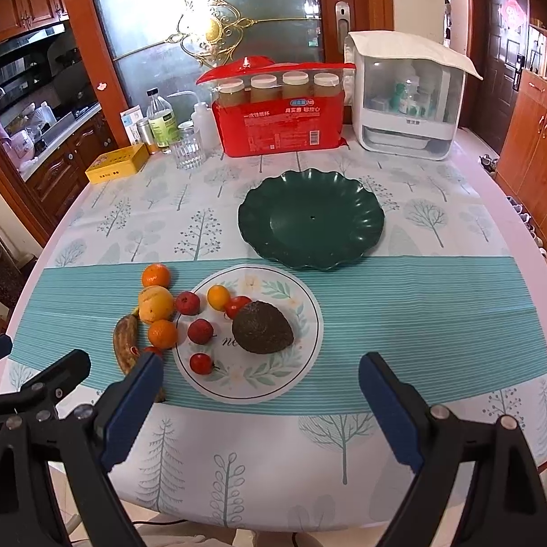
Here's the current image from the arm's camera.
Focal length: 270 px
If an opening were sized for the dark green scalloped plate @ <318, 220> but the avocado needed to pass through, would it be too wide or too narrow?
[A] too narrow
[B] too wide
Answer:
B
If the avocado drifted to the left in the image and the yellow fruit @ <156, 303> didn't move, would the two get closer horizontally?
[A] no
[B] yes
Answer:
B
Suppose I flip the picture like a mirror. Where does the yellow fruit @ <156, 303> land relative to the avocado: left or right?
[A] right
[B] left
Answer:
A
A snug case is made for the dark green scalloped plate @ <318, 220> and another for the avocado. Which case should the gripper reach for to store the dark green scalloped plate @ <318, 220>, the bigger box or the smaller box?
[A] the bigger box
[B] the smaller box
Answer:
A
